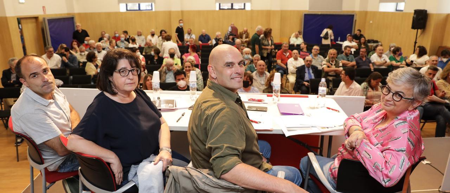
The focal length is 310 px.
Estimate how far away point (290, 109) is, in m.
2.936
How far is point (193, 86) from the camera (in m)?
3.334
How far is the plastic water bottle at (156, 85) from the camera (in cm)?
345.5
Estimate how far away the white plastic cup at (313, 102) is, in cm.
323.8
